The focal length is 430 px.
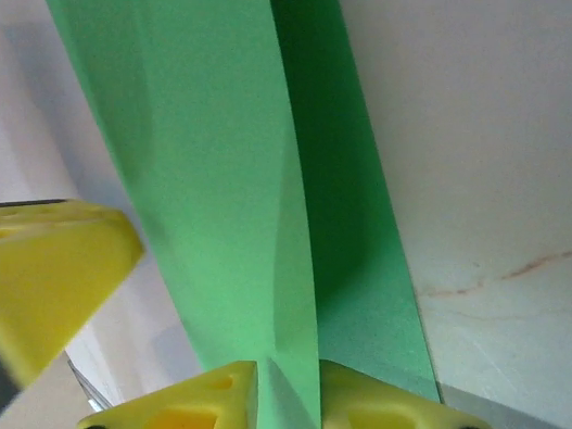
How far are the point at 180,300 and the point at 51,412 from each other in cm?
63.5

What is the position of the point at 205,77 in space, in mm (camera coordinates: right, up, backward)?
(-16, 27, -85)

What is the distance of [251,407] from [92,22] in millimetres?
103

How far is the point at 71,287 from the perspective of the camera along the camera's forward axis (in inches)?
4.21

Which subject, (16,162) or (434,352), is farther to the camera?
(16,162)

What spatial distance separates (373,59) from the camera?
0.06 meters

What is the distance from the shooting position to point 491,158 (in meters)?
0.06

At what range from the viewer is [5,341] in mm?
91

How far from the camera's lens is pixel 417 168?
0.211ft

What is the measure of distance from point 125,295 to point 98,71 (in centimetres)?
13.3

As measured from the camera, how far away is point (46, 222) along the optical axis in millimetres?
120

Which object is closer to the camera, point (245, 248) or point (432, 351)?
point (432, 351)

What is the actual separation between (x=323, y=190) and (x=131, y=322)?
0.19m

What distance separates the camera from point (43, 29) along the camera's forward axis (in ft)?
0.48

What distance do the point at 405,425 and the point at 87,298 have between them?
0.09m

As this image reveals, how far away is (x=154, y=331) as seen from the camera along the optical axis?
0.687ft

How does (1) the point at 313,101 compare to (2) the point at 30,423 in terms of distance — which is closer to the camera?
(1) the point at 313,101

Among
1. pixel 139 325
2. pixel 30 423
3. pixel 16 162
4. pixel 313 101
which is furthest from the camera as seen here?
pixel 30 423

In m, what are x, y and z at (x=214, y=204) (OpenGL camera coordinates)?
(-0.017, 0.002, -0.104)

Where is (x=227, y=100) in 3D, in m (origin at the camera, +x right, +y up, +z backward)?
(-0.011, 0.022, -0.083)

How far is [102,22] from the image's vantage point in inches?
4.23

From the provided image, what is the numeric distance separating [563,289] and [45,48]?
17.0 centimetres

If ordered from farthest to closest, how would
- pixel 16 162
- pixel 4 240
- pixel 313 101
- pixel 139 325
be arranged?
pixel 16 162, pixel 139 325, pixel 4 240, pixel 313 101
